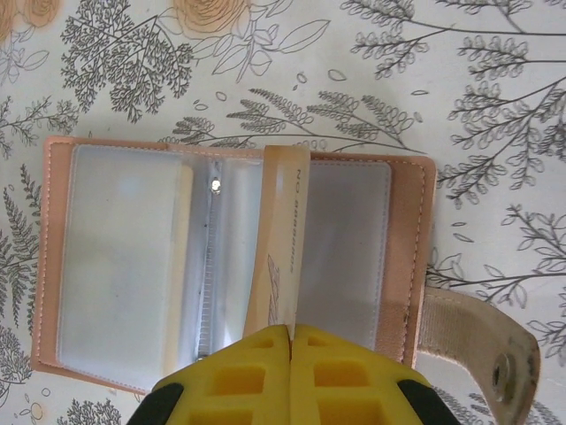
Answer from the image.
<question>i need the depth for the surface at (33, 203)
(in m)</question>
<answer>0.184 m.</answer>
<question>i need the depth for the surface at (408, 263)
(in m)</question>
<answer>0.112 m.</answer>
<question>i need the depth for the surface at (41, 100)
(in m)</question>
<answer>0.181 m.</answer>
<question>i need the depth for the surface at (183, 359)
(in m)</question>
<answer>0.138 m.</answer>
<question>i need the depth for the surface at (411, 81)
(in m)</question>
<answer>0.114 m.</answer>
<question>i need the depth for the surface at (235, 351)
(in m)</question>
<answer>0.076 m.</answer>
